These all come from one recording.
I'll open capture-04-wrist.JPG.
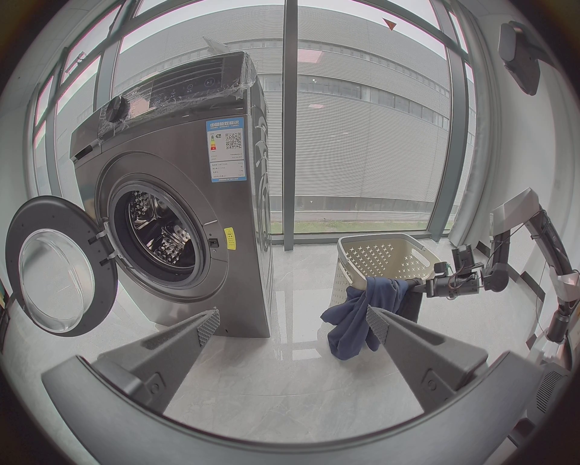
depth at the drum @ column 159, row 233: 588 mm
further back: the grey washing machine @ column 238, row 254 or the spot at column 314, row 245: the spot at column 314, row 245
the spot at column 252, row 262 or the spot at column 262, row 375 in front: the spot at column 252, row 262
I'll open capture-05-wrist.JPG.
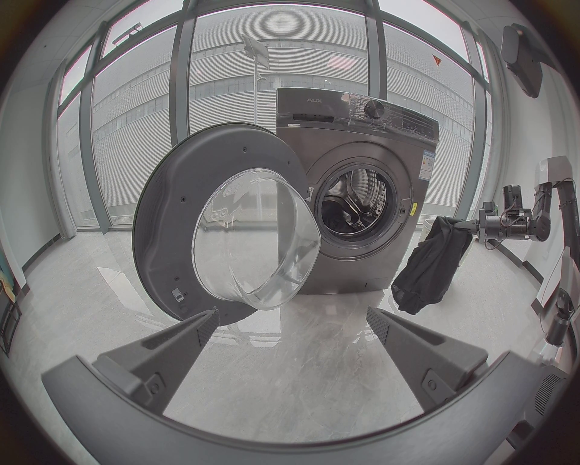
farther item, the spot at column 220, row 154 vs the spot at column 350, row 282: the spot at column 350, row 282
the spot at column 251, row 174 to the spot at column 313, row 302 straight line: 660 mm
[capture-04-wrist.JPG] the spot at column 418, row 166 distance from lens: 993 mm
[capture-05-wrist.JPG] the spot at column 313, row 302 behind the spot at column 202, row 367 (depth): 300 mm
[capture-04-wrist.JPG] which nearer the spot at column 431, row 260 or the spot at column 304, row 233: the spot at column 431, row 260
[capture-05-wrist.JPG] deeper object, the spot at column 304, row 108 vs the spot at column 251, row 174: the spot at column 304, row 108
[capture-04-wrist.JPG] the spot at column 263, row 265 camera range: 416 mm
